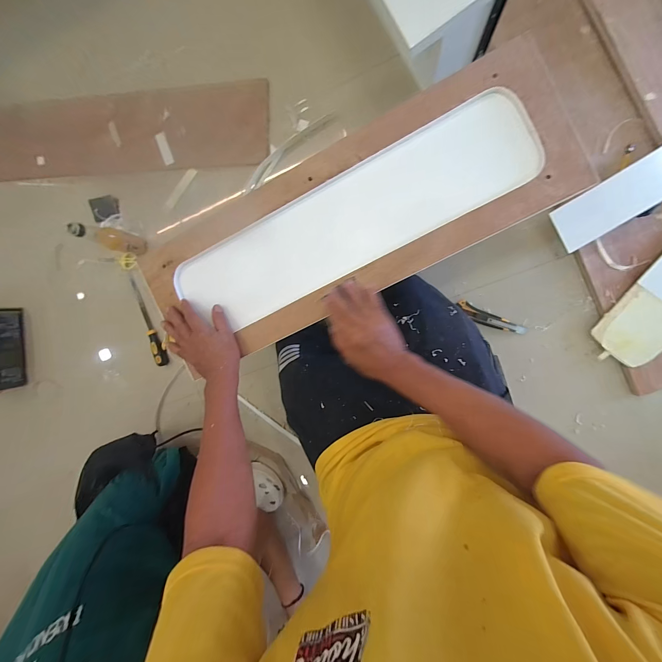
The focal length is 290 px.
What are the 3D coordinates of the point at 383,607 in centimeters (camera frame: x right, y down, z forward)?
(3.6, 19.3, 20.0)

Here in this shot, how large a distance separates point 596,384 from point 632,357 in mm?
92

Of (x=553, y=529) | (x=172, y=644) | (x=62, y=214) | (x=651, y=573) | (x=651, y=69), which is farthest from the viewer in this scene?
(x=62, y=214)

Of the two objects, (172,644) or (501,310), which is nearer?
(172,644)

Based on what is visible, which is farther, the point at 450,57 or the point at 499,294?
the point at 499,294

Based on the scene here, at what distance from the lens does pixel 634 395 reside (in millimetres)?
677

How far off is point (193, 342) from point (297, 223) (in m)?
0.27

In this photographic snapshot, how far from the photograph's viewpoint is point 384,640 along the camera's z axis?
181mm

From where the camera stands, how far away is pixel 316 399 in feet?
1.76

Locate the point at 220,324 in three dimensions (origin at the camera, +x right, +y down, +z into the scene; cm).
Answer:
(-18.8, -1.1, 48.8)

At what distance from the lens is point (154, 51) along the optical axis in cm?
74.3

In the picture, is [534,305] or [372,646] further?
[534,305]

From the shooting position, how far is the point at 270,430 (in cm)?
79.2

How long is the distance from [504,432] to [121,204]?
102.7 cm

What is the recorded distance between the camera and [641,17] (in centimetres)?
60.7

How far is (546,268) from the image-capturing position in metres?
0.67

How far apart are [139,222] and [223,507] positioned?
78.6cm

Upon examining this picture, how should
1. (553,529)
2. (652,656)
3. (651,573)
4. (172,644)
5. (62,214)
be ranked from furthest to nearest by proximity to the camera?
1. (62,214)
2. (553,529)
3. (172,644)
4. (651,573)
5. (652,656)

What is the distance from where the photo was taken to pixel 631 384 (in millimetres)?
676

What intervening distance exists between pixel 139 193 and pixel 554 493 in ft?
3.41

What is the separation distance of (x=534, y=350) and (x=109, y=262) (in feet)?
3.93

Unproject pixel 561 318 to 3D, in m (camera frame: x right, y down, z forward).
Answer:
(0.551, -0.030, 0.685)

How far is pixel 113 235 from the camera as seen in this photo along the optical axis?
2.256ft
